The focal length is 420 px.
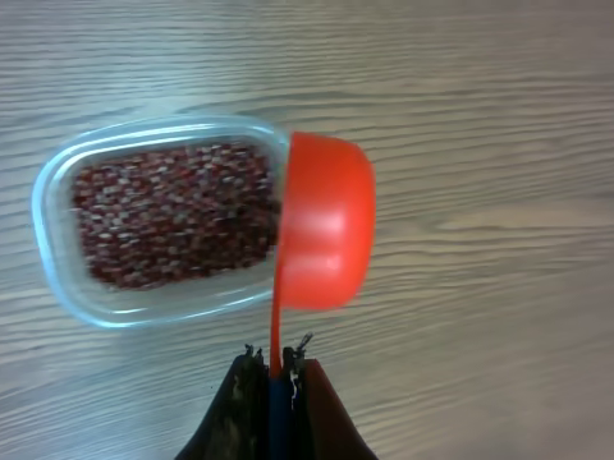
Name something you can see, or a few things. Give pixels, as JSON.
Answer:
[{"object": "red scoop", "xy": [325, 219]}, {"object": "clear tub", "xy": [58, 261]}]

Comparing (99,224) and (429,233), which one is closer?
(99,224)

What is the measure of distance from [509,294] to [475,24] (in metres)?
0.258

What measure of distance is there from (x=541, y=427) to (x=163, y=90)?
0.512m

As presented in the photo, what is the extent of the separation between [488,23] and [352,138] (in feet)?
0.543

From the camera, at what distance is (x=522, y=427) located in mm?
456

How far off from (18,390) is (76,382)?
0.126 feet

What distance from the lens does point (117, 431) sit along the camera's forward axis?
0.320 metres

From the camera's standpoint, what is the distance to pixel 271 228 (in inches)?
11.81

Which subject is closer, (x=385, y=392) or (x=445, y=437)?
(x=385, y=392)

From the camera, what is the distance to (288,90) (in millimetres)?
323

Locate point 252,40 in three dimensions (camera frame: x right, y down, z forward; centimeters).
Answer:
(-4.1, -14.3, 31.0)

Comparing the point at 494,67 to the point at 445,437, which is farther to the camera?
the point at 445,437

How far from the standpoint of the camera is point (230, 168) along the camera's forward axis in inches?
11.19

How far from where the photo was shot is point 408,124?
1.185 ft

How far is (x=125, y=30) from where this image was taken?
0.281m

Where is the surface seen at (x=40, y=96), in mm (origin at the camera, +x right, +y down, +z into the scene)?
(-180, -90, 270)

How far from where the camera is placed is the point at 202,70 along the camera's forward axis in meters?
0.301
